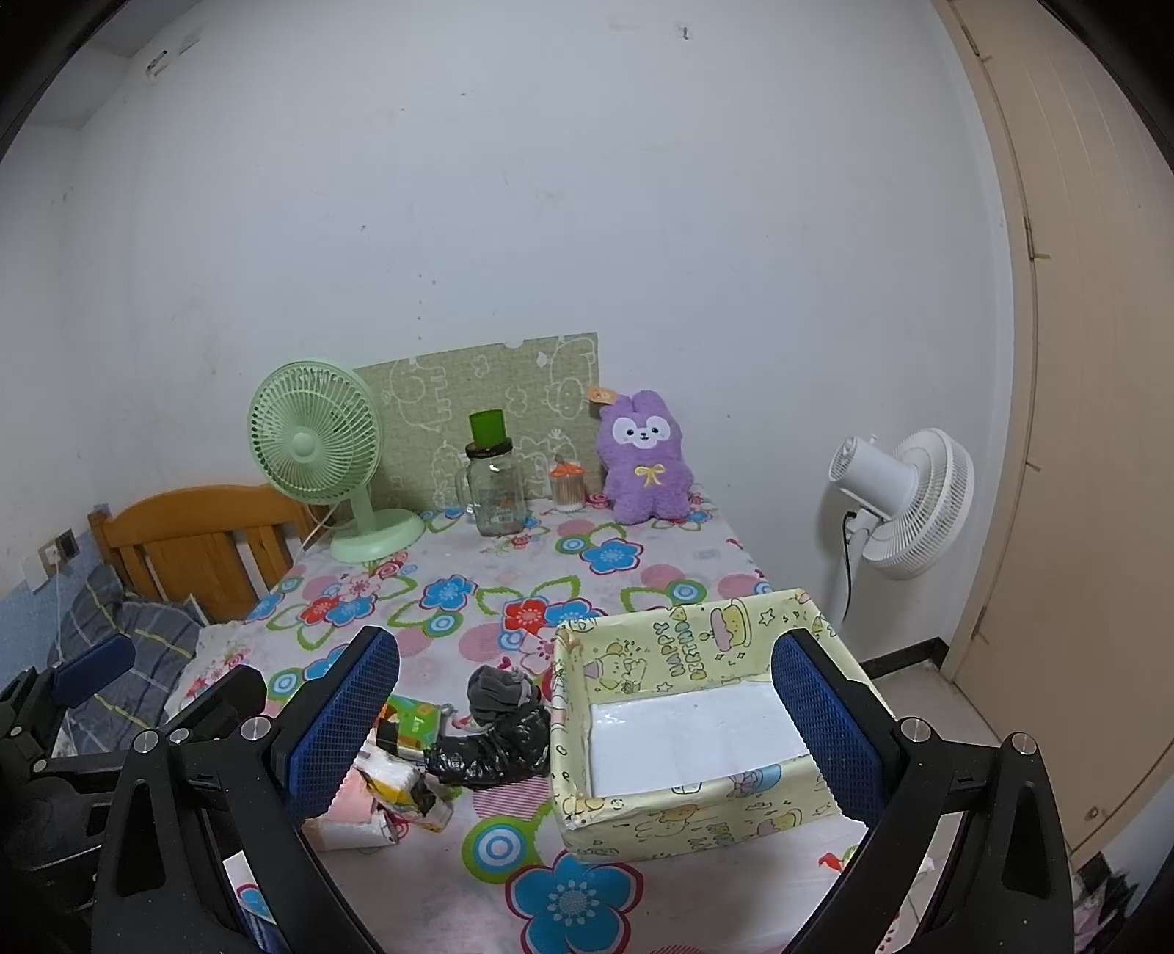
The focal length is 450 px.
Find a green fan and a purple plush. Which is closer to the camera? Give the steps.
Green fan: pixel (315, 439), depth ≈ 52.9 cm
Purple plush: pixel (650, 481), depth ≈ 66.8 cm
Compare the depths: 52.9 < 66.8
Answer: green fan
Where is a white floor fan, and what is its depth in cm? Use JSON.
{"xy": [915, 494], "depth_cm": 62.4}
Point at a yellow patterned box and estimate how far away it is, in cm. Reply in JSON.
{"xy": [703, 647], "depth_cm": 33.0}
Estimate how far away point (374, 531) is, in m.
0.699
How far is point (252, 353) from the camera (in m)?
0.675
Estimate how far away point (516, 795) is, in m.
0.283
